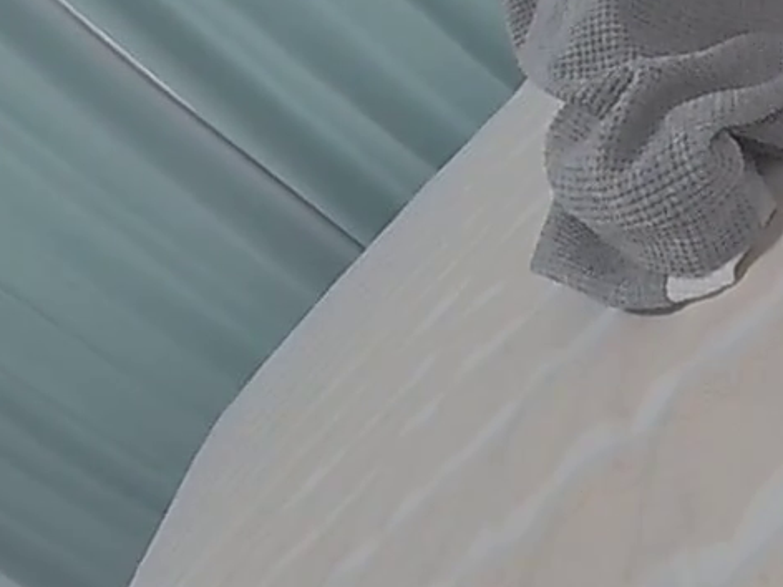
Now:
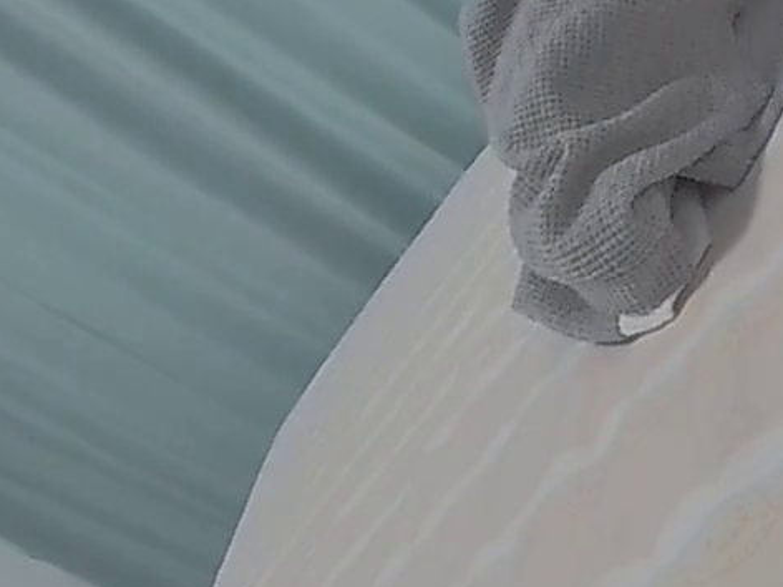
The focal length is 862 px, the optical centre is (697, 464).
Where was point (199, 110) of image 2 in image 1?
[168, 83]
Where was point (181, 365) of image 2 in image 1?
[119, 349]
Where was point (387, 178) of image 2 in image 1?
[353, 171]
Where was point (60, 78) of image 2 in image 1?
[28, 35]
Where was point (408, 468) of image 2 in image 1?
[376, 452]
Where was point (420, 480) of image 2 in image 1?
[391, 464]
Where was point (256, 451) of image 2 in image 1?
[187, 446]
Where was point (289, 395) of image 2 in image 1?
[227, 390]
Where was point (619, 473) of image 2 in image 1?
[674, 446]
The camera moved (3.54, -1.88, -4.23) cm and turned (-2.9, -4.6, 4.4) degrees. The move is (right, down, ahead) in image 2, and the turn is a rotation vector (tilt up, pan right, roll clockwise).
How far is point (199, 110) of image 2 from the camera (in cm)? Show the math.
Same point in image 1: (168, 83)
Lens distortion: too large to triangulate
Depth by eye ~ 142.0 cm
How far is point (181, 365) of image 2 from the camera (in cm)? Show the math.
Same point in image 1: (119, 349)
Lens distortion: too large to triangulate
Depth by eye ~ 181.9 cm
